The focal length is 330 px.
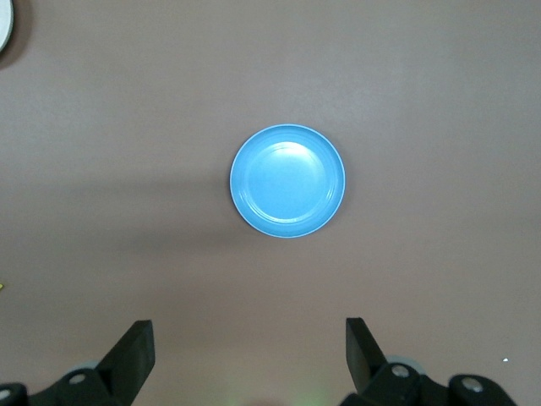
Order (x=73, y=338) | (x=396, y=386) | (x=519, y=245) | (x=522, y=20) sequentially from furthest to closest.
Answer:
1. (x=73, y=338)
2. (x=519, y=245)
3. (x=522, y=20)
4. (x=396, y=386)

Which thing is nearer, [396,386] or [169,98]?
[396,386]

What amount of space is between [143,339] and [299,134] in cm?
46.5

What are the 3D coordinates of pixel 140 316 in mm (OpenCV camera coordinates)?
(-260, 222, 641)

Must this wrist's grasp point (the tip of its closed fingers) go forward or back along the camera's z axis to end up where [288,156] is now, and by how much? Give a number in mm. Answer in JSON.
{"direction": "forward", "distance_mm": 404}

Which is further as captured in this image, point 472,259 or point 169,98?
point 472,259

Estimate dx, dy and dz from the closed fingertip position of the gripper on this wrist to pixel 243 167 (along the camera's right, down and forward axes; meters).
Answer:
(-0.039, -0.123, 0.405)

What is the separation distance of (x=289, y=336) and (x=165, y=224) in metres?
0.325

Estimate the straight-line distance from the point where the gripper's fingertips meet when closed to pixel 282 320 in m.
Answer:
0.505

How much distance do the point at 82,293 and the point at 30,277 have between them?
10.3 centimetres

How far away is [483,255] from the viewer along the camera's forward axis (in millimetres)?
608

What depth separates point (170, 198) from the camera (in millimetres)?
592

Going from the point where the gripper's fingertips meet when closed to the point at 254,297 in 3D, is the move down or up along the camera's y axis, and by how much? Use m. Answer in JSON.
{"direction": "down", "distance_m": 0.119}

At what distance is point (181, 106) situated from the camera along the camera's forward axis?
56.0 cm

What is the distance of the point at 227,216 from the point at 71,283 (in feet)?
1.103

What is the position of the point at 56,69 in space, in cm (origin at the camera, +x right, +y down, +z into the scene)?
(-36.6, -22.8, 54.9)

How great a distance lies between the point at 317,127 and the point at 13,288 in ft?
2.157

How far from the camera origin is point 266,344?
0.651 meters

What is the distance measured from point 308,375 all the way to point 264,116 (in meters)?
0.518

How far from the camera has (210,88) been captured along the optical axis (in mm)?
553

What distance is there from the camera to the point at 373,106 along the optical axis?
556 millimetres

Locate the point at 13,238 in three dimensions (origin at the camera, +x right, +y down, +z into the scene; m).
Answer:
(-0.489, 0.065, 0.611)

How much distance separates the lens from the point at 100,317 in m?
0.643

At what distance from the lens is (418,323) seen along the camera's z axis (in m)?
0.639

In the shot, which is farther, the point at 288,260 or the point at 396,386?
the point at 288,260

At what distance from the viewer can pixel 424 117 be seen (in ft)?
1.834

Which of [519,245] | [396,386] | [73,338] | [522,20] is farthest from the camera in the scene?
[73,338]
